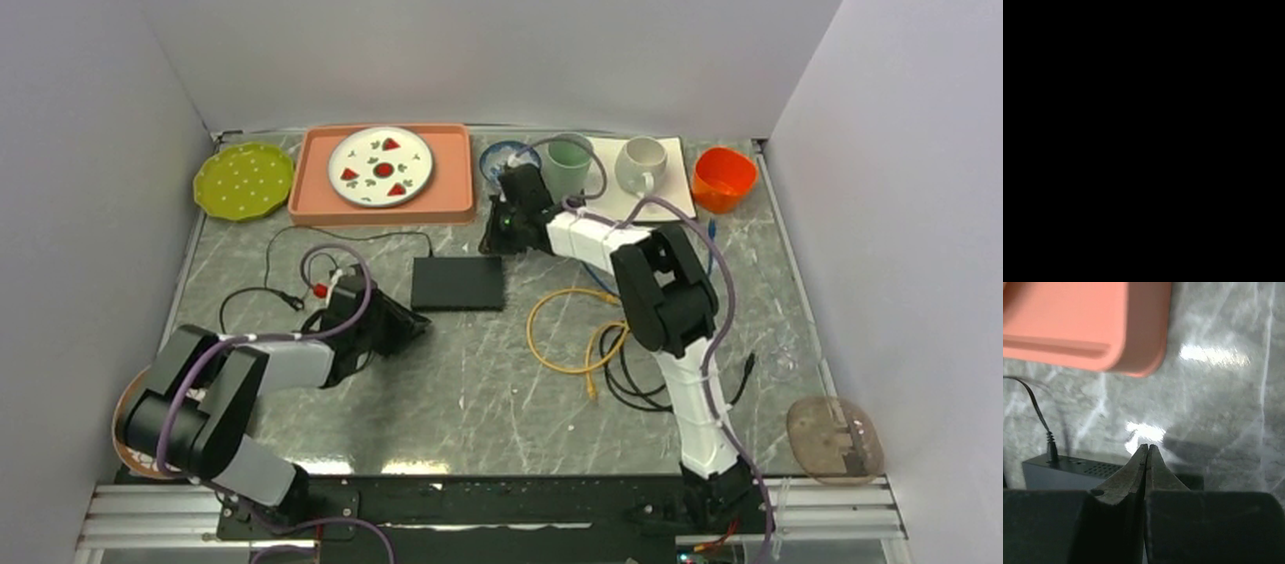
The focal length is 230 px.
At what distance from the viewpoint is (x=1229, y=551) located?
0.094 ft

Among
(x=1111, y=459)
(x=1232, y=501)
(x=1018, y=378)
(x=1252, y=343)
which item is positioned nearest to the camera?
(x=1232, y=501)

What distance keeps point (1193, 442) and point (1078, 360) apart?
3.36 inches

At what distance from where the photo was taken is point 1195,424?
14.4cm

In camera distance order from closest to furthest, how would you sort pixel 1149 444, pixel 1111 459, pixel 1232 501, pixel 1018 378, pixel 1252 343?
1. pixel 1232 501
2. pixel 1252 343
3. pixel 1149 444
4. pixel 1111 459
5. pixel 1018 378

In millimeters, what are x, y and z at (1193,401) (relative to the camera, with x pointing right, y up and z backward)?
(30, 13, -142)

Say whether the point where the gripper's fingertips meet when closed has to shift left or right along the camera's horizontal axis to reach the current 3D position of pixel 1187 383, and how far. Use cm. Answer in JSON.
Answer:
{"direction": "right", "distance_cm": 2.4}

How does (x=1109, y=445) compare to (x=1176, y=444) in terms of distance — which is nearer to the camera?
(x=1176, y=444)

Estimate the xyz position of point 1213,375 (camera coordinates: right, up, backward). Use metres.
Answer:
(0.040, 0.027, -0.132)

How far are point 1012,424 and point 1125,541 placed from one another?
22.9cm

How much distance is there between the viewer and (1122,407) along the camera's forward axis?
0.560 feet

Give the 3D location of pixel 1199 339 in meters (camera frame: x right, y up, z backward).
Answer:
(0.032, 0.048, -0.131)

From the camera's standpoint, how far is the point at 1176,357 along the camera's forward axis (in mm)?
141

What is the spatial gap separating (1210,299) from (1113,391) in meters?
0.087

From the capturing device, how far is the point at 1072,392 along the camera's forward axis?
0.193m

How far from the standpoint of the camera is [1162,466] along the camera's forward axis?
0.104 m

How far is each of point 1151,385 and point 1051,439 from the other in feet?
0.339

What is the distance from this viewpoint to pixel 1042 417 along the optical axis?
213 mm

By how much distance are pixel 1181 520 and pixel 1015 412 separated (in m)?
0.250

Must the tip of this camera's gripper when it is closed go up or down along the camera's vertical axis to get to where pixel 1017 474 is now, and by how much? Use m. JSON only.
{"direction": "down", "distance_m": 0.040}

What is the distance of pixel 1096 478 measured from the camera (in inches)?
6.54

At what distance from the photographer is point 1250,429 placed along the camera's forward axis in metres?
0.128

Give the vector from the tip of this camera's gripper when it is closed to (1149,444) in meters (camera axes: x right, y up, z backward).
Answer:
(0.001, 0.003, -0.016)

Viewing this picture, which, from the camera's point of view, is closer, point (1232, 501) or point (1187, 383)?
point (1232, 501)

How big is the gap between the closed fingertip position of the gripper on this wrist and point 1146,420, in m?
0.024

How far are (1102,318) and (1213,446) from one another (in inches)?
4.09

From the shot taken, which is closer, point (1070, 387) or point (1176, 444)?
point (1176, 444)
